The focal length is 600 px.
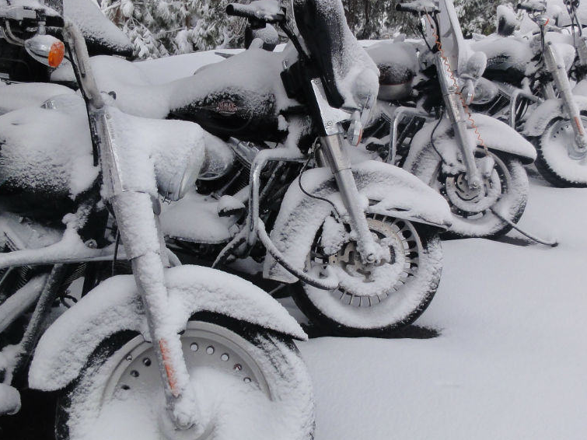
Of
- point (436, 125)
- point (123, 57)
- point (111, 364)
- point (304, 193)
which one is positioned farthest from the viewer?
point (436, 125)

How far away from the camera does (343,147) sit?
2651 mm

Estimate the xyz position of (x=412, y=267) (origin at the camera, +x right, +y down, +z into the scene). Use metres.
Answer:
(0.57, 0.23, 2.90)

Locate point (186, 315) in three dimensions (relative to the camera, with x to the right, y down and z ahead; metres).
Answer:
(-0.30, 0.26, 1.65)

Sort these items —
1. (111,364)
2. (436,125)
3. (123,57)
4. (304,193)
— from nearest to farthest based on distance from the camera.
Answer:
1. (111,364)
2. (304,193)
3. (123,57)
4. (436,125)

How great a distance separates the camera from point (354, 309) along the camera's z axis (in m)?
2.91

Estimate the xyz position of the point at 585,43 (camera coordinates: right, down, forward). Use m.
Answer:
(2.66, -1.61, 5.52)

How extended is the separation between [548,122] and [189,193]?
10.5 ft

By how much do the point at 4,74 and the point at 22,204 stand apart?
31.7 inches

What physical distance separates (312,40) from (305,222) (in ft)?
2.60

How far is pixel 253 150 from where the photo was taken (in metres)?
2.89

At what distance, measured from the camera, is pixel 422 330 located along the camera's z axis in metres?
2.96

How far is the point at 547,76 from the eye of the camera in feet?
16.6

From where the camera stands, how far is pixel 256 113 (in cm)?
282

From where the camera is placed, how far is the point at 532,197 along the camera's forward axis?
487 centimetres

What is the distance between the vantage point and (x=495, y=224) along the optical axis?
13.3ft

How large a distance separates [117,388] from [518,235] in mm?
3242

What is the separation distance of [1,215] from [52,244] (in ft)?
0.96

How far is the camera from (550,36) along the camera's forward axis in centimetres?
553

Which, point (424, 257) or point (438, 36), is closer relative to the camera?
point (424, 257)

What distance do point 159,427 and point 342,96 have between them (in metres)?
1.48

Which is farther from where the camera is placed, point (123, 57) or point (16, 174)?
point (123, 57)
